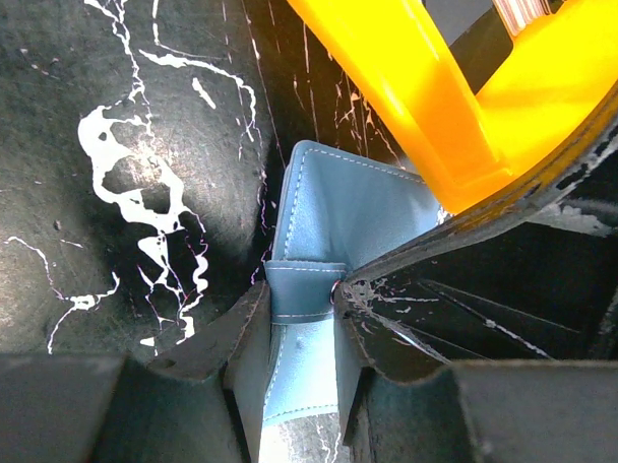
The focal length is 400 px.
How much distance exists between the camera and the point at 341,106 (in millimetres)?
159

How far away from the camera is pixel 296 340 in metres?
0.155

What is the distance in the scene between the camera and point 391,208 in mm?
161

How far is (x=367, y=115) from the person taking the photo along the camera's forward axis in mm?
165

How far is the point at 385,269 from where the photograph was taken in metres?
0.133

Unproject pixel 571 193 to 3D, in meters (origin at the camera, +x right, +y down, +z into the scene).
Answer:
(0.054, -0.008, 0.081)

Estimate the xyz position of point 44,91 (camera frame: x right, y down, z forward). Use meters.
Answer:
(-0.074, -0.039, 0.110)

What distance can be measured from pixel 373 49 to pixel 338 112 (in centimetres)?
3.9

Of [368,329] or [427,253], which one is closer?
[368,329]

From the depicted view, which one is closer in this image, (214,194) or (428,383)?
(428,383)

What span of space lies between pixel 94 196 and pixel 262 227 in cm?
5.8

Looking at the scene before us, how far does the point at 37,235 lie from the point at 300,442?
0.457ft

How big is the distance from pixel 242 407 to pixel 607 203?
8.4cm

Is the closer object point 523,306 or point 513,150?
point 523,306

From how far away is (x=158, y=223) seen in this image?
0.433 feet

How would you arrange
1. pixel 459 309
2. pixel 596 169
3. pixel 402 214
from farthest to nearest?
pixel 402 214 → pixel 459 309 → pixel 596 169

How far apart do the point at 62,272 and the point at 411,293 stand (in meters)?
0.111

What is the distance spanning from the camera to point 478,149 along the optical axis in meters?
0.142

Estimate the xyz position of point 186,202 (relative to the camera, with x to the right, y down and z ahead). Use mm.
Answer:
(-42, -10, 136)

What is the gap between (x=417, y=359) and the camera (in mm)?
78

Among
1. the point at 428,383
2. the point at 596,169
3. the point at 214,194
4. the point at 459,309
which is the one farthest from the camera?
the point at 214,194

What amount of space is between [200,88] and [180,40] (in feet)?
0.051

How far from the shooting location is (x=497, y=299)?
0.111m
